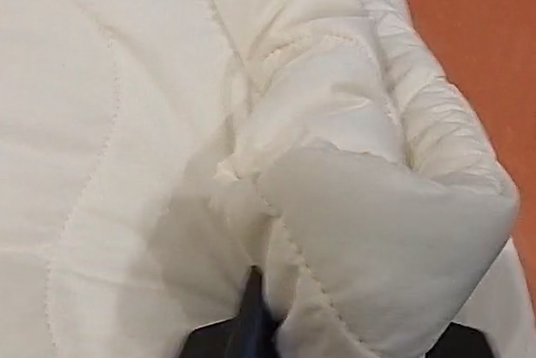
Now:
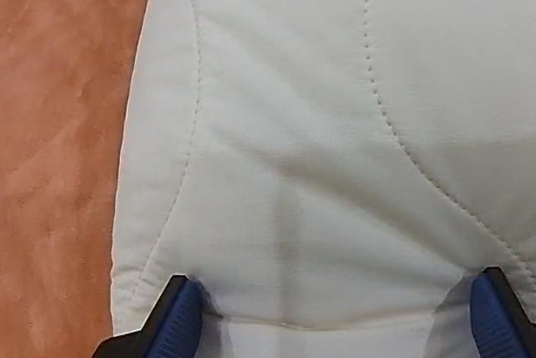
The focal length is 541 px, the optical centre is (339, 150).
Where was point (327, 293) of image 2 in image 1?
out of view
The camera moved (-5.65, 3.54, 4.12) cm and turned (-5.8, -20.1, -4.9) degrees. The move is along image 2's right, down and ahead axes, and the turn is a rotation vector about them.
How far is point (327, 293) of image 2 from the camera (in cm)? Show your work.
In image 1: out of view, so can't triangulate
Depth ≈ 10.6 cm
